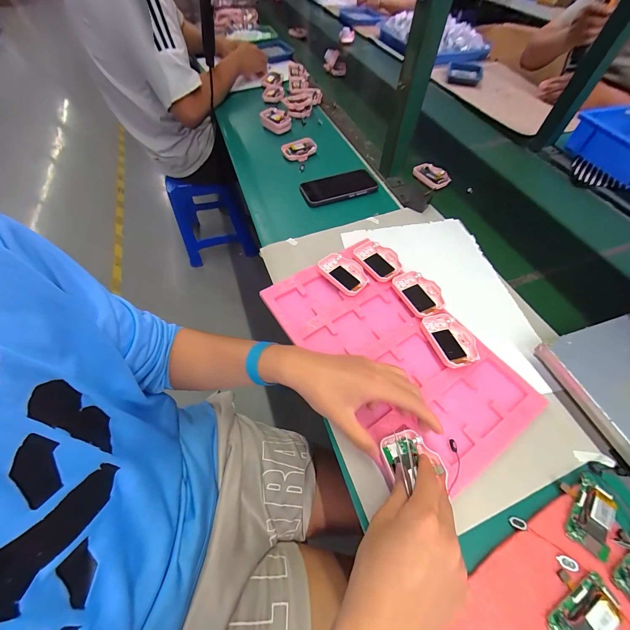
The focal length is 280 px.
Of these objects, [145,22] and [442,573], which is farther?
[145,22]

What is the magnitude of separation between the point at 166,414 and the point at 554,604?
483mm

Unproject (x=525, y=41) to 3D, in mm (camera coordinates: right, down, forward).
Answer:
(948, -1233, 1242)

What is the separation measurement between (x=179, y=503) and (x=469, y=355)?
44.6cm

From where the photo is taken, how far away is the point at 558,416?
0.36 m

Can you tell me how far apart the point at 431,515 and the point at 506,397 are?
21.6 centimetres

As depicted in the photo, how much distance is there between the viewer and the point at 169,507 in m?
0.35

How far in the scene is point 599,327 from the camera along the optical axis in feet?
1.24

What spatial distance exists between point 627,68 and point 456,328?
123.5 cm

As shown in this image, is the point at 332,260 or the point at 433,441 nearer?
the point at 433,441

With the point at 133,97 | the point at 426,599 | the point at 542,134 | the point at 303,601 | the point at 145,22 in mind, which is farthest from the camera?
the point at 133,97

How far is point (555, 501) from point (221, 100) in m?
1.21

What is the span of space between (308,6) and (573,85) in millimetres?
1567

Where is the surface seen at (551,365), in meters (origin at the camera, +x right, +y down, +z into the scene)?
(0.313, 0.067, 0.364)

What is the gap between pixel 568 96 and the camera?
0.66 m

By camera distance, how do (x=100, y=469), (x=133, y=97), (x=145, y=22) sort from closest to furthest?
(x=100, y=469), (x=145, y=22), (x=133, y=97)

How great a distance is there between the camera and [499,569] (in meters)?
0.28

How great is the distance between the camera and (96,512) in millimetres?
245

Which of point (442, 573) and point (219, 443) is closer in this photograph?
point (442, 573)

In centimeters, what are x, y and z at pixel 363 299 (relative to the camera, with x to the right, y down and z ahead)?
(7.9, -2.6, 44.7)

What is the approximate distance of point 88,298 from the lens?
0.27 metres

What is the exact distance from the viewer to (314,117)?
0.78 m

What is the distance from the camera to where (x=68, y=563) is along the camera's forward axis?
0.704 feet
